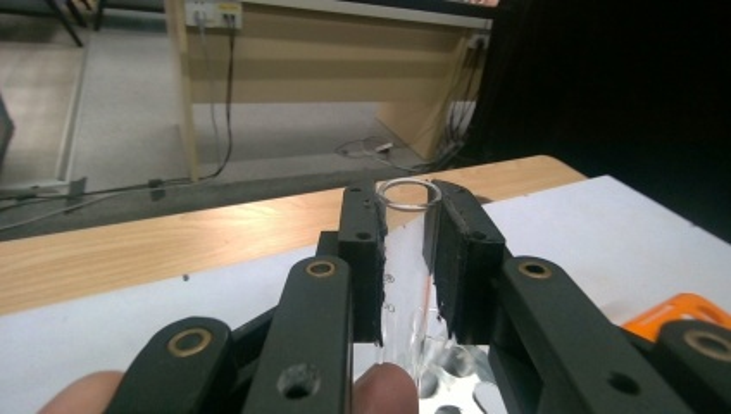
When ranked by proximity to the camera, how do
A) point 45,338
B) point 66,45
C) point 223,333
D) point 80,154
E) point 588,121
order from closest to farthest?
1. point 223,333
2. point 45,338
3. point 588,121
4. point 80,154
5. point 66,45

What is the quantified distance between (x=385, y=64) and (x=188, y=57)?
773mm

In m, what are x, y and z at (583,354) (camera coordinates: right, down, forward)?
(0.031, 0.021, 0.052)

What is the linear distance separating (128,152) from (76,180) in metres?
0.257

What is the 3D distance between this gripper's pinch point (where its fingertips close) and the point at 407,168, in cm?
181.3

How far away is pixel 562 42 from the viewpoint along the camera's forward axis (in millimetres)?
1231

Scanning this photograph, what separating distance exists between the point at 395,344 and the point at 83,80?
8.975 ft

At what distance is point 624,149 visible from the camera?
1117mm

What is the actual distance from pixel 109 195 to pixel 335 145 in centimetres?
103.7

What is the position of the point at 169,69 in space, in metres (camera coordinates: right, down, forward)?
(-1.316, -0.924, 2.505)

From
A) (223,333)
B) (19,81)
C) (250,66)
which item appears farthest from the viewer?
(19,81)

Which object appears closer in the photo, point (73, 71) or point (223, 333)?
point (223, 333)

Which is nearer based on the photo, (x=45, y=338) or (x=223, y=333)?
(x=223, y=333)

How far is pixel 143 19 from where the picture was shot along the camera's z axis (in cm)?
344.8

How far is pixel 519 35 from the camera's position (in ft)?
4.141

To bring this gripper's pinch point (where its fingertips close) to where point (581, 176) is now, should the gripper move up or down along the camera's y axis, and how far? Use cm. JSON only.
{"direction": "up", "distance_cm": 5.0}

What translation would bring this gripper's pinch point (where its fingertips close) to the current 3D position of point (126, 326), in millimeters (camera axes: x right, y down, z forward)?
(-164, 76, 129)

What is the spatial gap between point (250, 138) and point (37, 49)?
5.787 ft

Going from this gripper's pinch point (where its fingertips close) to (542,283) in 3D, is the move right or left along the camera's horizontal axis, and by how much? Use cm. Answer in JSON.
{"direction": "right", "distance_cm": 2.2}

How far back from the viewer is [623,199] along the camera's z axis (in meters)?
0.514

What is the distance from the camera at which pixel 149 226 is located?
1.130ft

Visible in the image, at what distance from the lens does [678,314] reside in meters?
0.270

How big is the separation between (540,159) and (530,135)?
0.859 metres

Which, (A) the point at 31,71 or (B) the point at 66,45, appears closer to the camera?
(A) the point at 31,71

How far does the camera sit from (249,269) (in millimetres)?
297

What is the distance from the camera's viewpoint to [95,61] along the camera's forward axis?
2.419 meters

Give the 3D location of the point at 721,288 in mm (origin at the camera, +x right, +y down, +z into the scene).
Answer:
(368, 85, 384)
